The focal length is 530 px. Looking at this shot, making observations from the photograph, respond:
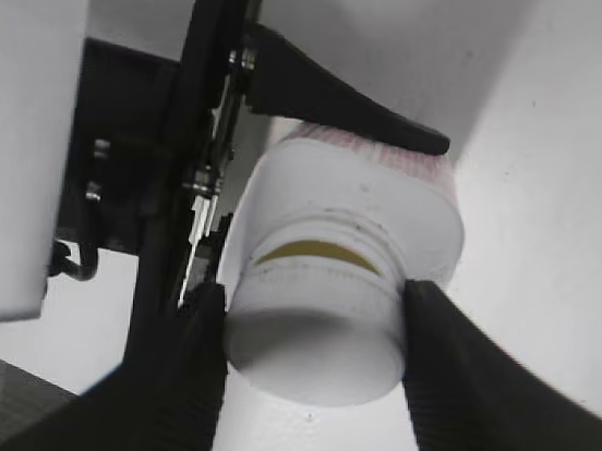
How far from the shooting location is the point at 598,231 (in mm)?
209

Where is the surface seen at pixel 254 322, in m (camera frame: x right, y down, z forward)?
(-0.009, 0.019, 0.106)

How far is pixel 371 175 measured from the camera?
0.123 metres

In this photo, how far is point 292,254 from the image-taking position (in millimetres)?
108

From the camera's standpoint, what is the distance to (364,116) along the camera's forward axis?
0.528 feet

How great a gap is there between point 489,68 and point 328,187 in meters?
0.111

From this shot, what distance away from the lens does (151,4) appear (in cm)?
22.3

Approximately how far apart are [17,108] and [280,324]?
5.8cm

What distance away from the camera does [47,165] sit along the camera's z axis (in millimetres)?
90

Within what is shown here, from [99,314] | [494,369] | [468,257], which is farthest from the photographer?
[99,314]

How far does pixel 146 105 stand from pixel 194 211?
0.047 m

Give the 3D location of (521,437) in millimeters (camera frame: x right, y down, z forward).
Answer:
(27, 26, 65)

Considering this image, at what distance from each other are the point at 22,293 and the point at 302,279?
5.0 centimetres

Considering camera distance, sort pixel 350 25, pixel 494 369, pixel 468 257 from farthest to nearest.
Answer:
pixel 468 257, pixel 350 25, pixel 494 369

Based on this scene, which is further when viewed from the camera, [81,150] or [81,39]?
[81,150]

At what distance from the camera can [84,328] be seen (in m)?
0.295

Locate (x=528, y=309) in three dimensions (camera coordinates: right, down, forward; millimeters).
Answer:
(97, 36, 228)

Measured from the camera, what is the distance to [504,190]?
0.212 metres

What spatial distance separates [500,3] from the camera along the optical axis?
7.44 inches

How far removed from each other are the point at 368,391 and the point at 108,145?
3.52 inches

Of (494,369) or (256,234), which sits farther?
(256,234)

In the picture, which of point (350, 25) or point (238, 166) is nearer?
point (350, 25)
